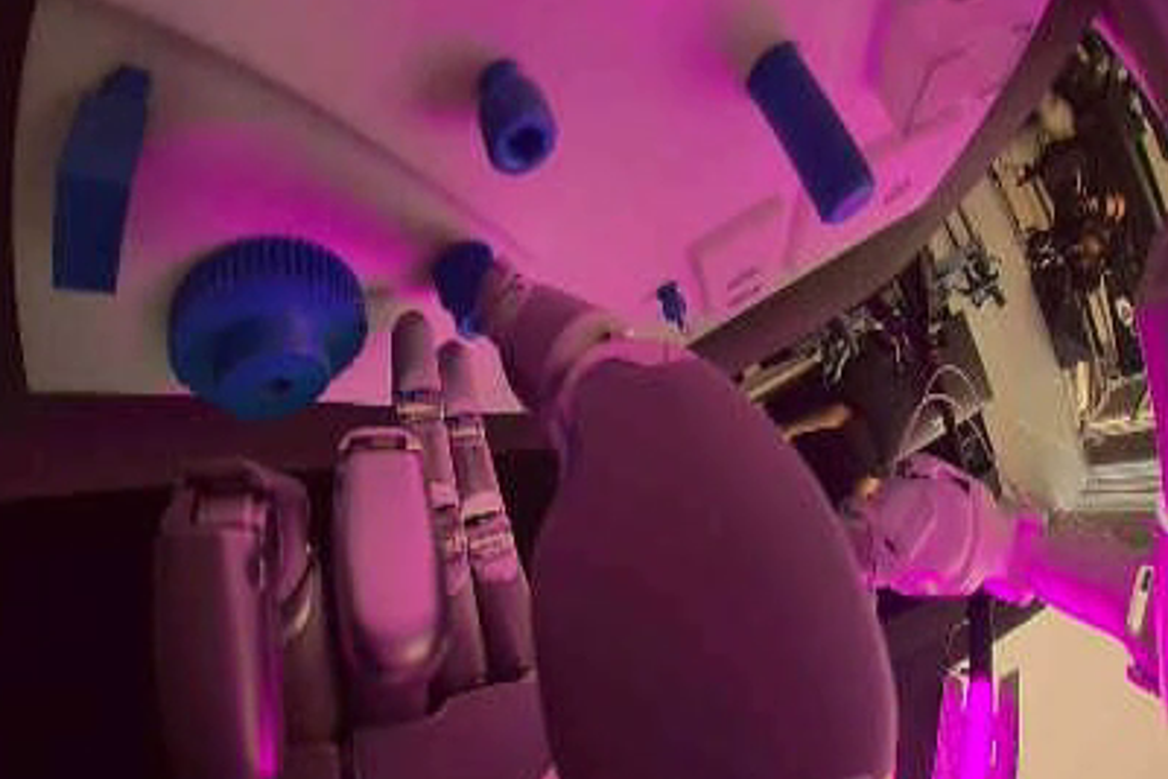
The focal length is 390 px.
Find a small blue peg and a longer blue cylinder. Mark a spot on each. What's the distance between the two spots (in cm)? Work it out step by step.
Small blue peg: at (518, 112), depth ≈ 5.7 cm
Longer blue cylinder: at (810, 132), depth ≈ 6.9 cm
Gap across the image ≈ 6.8 cm
Depth gap = 6.9 - 5.7 = 1.2 cm
Distance = √(gap across the image² + depth gap²) = √(6.8² + 1.2²) = 6.9 cm
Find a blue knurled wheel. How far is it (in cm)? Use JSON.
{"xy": [267, 322], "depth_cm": 8.6}
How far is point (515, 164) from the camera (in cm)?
6.5
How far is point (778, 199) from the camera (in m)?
0.157
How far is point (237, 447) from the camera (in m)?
0.169
